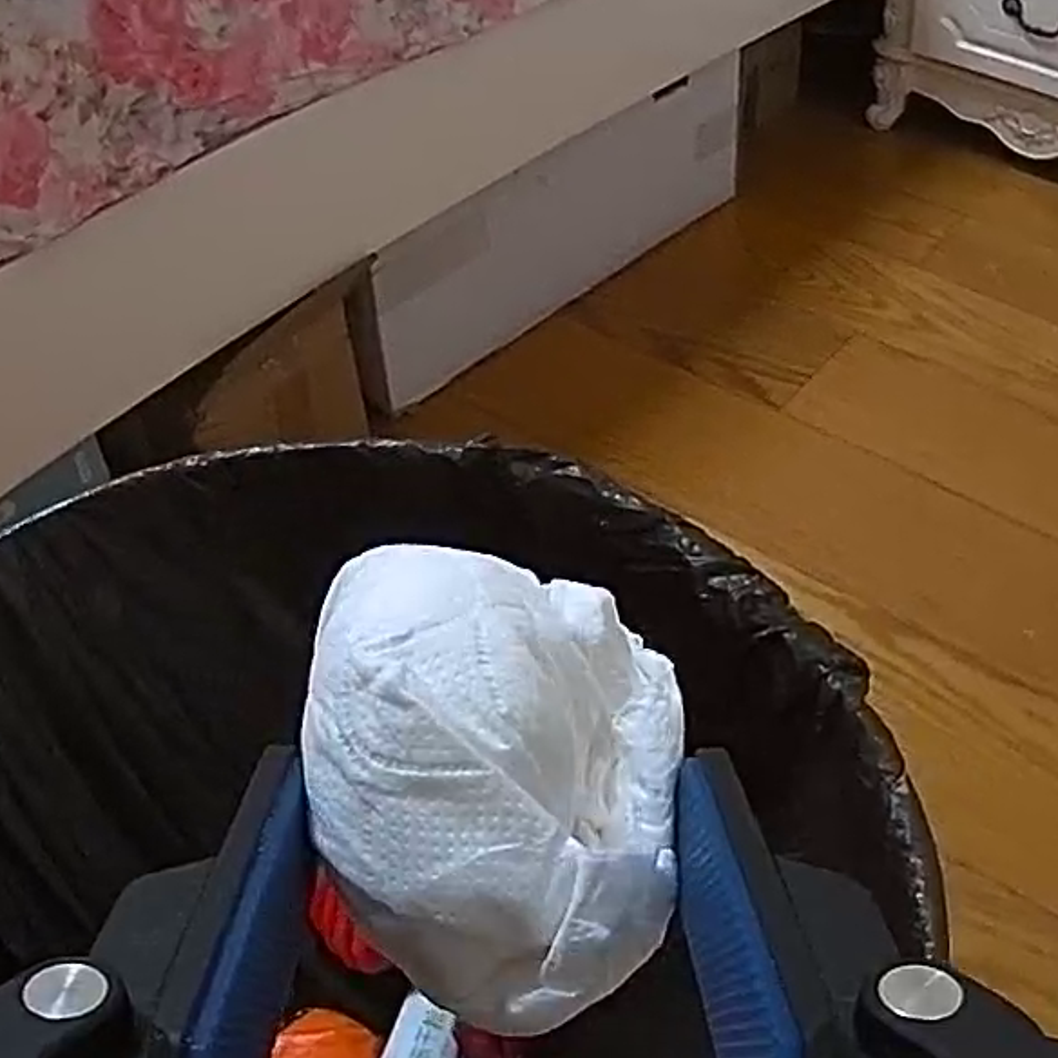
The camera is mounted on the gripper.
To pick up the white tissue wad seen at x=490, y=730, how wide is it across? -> 3.8 cm
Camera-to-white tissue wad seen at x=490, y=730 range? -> 10.7 cm
